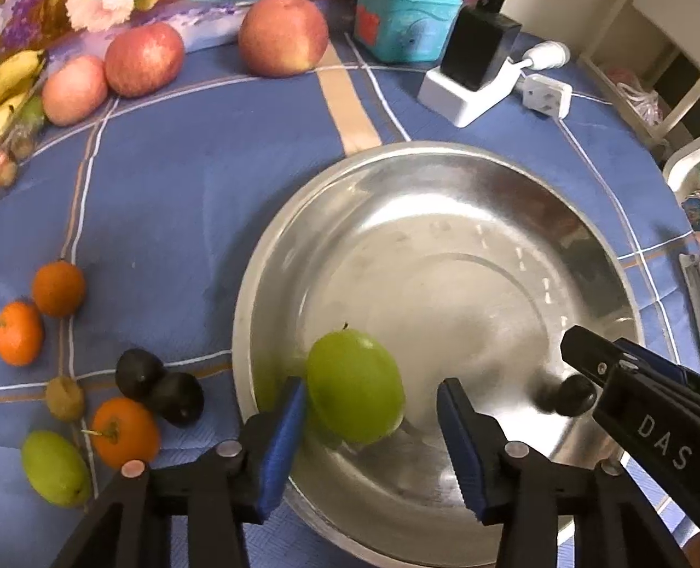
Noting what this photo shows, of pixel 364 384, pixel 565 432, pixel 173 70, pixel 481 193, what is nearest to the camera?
pixel 364 384

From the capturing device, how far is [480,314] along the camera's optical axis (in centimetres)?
18.2

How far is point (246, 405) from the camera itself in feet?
0.40

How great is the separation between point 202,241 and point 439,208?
144 mm

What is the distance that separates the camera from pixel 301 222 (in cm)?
16.0

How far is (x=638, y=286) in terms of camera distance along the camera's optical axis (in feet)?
0.67

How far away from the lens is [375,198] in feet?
0.61

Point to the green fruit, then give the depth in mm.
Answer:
[355,385], 123 mm

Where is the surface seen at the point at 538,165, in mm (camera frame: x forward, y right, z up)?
(238, 157, 101)

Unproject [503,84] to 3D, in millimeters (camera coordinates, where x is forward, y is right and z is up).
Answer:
(245, 138, 186)

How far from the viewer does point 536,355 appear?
6.91 inches

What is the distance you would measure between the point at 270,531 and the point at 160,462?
0.213ft

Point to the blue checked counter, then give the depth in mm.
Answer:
(188,174), 195 mm

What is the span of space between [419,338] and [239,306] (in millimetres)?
93

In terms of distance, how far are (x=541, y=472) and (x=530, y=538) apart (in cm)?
2.0

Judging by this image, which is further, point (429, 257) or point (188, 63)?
point (188, 63)

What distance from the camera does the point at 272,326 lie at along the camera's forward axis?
147 millimetres

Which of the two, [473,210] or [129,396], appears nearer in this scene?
[129,396]

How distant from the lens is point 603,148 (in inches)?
10.68
